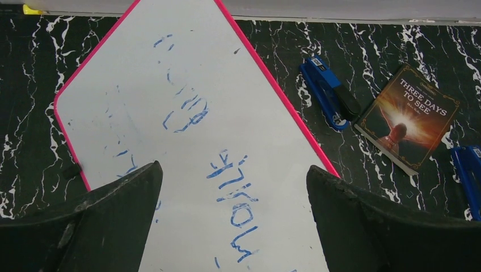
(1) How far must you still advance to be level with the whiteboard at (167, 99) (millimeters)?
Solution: About 134 millimeters.
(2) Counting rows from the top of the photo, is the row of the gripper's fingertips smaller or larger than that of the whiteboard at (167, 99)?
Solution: Larger.
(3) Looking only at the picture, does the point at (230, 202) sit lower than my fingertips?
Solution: Yes.
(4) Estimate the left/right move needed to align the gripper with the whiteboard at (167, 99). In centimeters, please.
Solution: 7.7 centimeters left.
